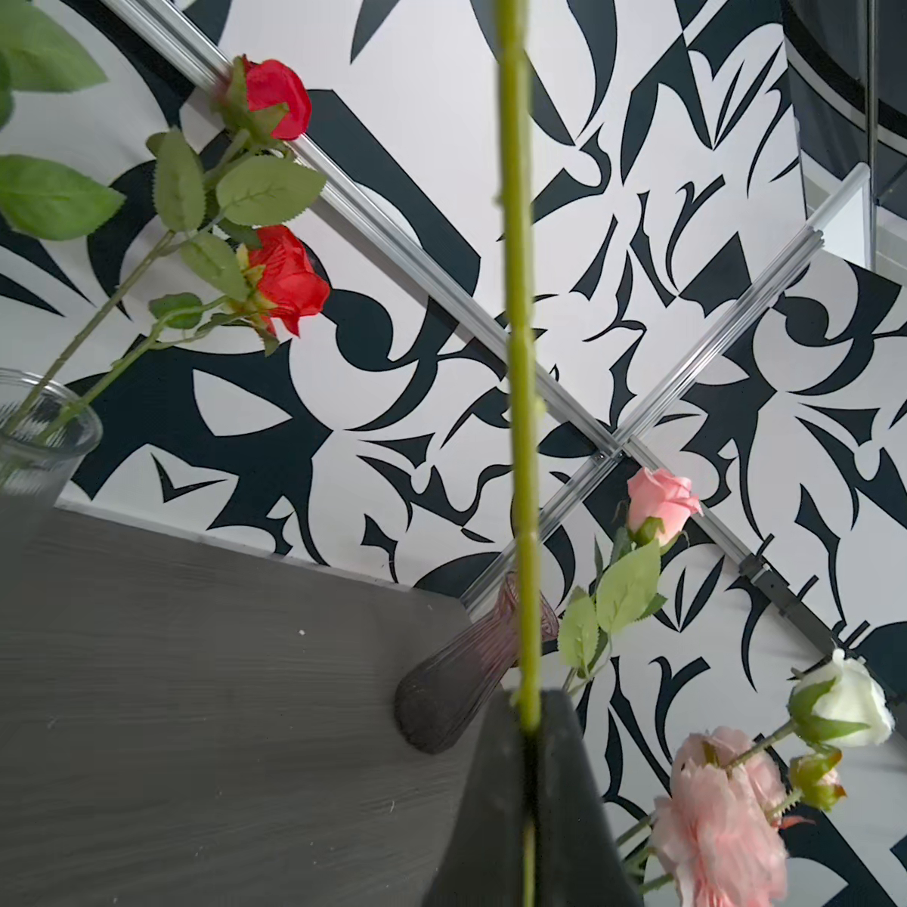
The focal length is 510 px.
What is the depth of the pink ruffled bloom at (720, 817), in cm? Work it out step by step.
True size ≈ 5.6 cm
Edge pixels: (657, 817), (766, 817)
Size in the image = 766 − 657 = 109 px
Distance from the camera = focal length × true size ÷ size in the image = 510 × 5.6 ÷ 109 = 26.2 cm
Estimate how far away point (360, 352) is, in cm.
62.9
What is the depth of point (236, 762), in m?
0.452
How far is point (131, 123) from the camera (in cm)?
40.7
